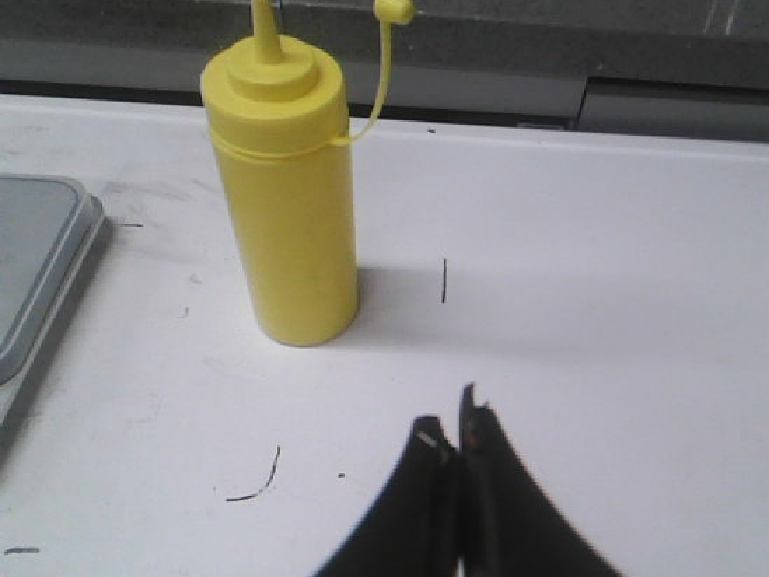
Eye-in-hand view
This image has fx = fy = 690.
How far does the TCP still need to travel forward to reach the level of the bottle? Tell me briefly. Answer: Something like 193 millimetres.
From fingertips to the scale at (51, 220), what's the distance? Tell me briefly. Answer: Estimated at 375 millimetres.
I'd like to know the vertical offset, gripper frame, from my fingers' line to the bottle. Tell me briefly. Answer: Nudge it 38 millimetres up.
